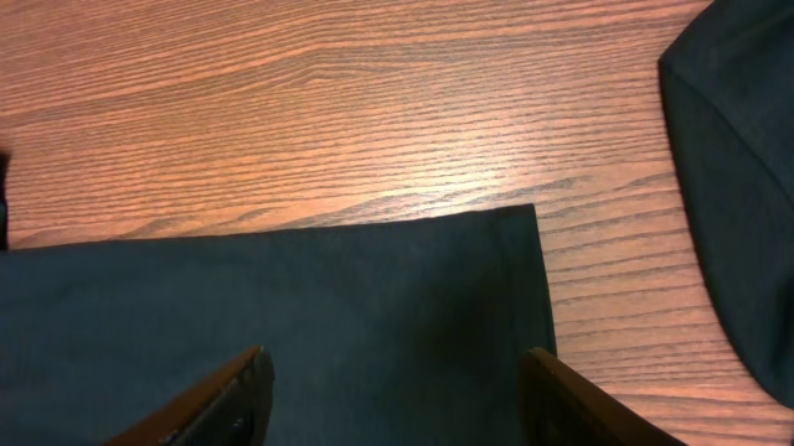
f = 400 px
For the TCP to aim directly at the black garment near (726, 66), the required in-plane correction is 174 millimetres right and 58 millimetres up.
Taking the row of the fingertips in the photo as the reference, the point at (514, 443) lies below it.
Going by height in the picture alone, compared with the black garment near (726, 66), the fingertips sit lower.
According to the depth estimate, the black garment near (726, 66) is 209 millimetres from the camera.
